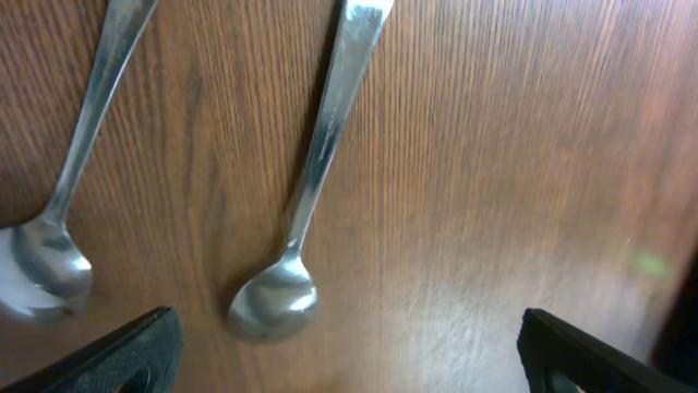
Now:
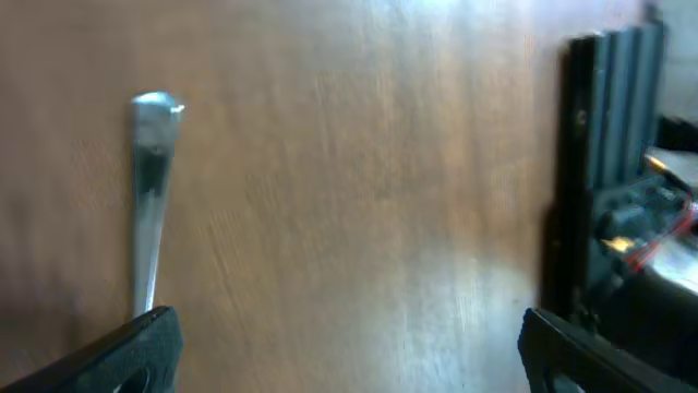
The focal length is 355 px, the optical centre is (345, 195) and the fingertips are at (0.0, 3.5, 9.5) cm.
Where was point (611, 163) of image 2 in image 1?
out of view
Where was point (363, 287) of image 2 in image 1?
[512, 247]
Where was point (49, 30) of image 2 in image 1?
out of view
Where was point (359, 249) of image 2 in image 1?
[522, 203]
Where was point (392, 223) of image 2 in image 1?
[563, 179]
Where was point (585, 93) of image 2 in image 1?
out of view
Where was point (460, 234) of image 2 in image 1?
[626, 206]
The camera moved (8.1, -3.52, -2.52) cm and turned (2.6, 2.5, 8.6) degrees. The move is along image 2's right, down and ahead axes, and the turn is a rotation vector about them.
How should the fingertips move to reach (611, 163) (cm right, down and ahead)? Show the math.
In image 1: out of view, so can't triangulate
Depth by eye ≈ 24.1 cm
Right of the camera ≈ 18.3 cm
Down from the camera ≈ -2.2 cm
Offset = (right, down, depth) - fingertips = (18.3, -2.2, 24.1) - (0.0, 3.5, 9.5) = (18.3, -5.7, 14.6) cm
Between the fingers? no
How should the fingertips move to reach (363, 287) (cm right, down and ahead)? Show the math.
In image 1: (512, 247)
Lens distortion: small
Without the rotation = (512, 247) rotated by (-2.6, -2.5, -8.6) degrees = (501, 238)
Shift in x = 501 - 363 = 138 px
Pixels from centre = 501 - 345 = 156 px
Depth = (focal length × move right - pixels from centre × move ahead) / shift = (355 × 8.1 - 156 × (-2.52)) / 138 = (2875.5 - (-393.12)) / 138 = 3268.62 / 138 = 23.7 cm
Right of the camera = (x - centre x) × depth / focal length = (363 - 345) × 23.7 / 355 = 1.2 cm
Down from the camera = (y - centre y) × depth / focal length = (287 - 195) × 23.7 / 355 = 6.1 cm
Offset = (right, down, depth) - fingertips = (1.2, 6.1, 23.7) - (0.0, 3.5, 9.5) = (1.2, 2.6, 14.2) cm
Between the fingers? no
